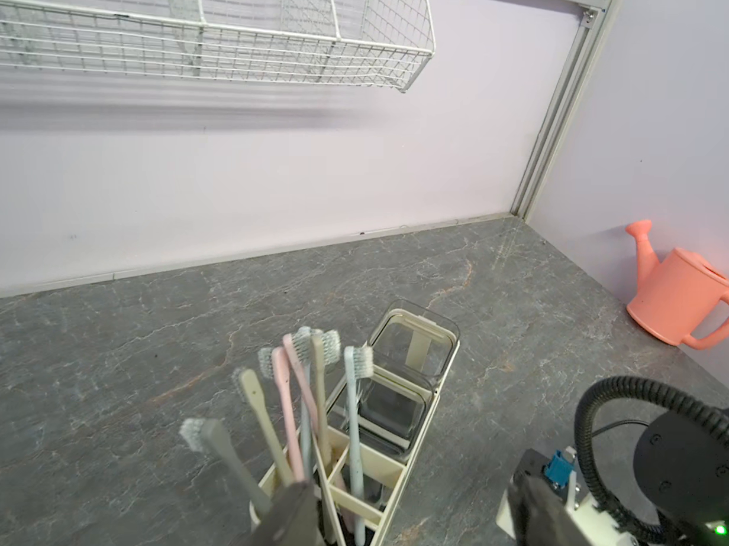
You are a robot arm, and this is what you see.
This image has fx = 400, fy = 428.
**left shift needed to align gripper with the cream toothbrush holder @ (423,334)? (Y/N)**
N

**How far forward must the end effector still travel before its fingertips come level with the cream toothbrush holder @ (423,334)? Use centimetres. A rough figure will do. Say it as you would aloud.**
twenty-nine centimetres

